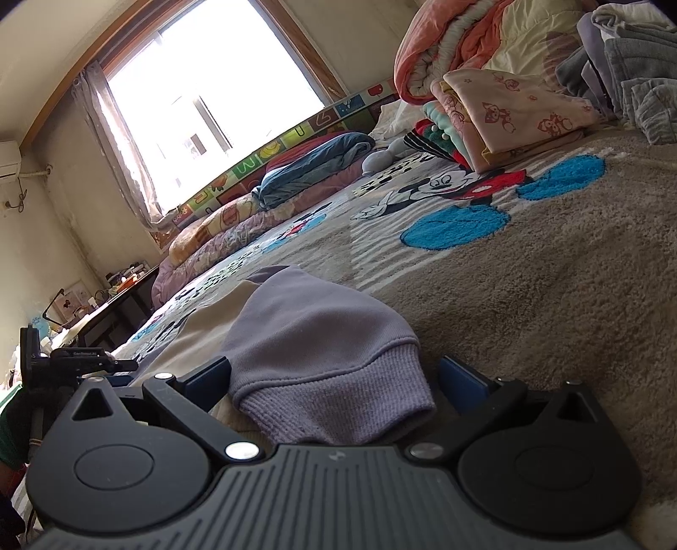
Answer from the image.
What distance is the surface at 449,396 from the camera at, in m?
roughly 0.101 m
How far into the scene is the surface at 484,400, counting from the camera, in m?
roughly 0.073 m
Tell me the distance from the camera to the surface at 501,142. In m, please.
roughly 0.320 m
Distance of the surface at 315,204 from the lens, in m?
roughly 1.218 m
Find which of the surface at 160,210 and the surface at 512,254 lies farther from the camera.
the surface at 160,210
